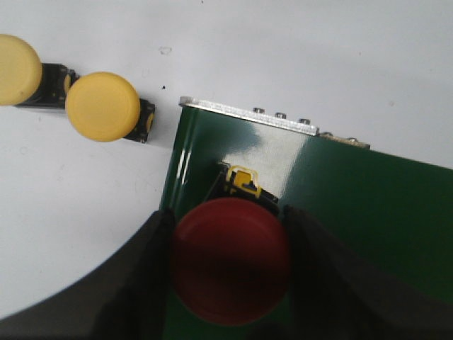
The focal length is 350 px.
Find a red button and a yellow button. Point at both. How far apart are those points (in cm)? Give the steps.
Red button: pixel (230, 251), depth ≈ 10.9 cm
Yellow button: pixel (102, 103), depth ≈ 18.6 cm
Offset across the image ≈ 8.9 cm
Depth offset = 18.6 - 10.9 = 7.7 cm
Distance = √(offset across the image² + depth offset²) = √(8.9² + 7.7²) = 11.8 cm
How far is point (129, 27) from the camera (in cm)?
26.3
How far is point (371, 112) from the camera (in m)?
0.28
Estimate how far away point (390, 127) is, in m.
0.28
